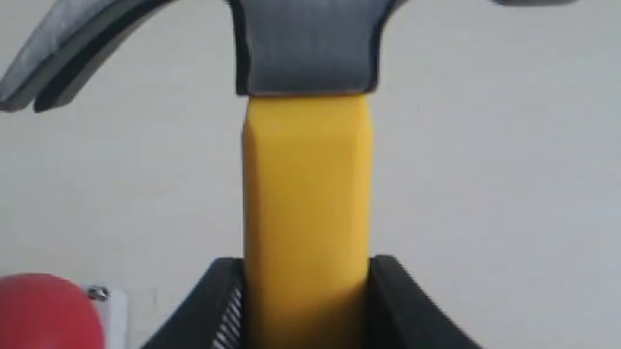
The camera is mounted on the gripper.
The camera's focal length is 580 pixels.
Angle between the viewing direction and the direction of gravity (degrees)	19
